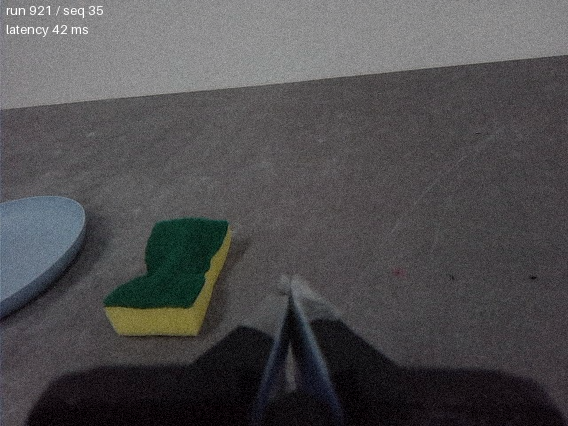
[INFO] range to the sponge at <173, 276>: 28.0 centimeters.
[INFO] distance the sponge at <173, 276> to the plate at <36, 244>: 21.3 centimeters.
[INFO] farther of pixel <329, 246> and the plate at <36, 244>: The plate at <36, 244>.
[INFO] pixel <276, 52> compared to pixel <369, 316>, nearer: Pixel <369, 316>.
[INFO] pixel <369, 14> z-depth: 67.9 centimeters.
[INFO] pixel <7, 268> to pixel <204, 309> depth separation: 9.8 centimeters.
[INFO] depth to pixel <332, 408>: 7.4 centimeters.
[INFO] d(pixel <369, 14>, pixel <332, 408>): 72.0 centimeters.
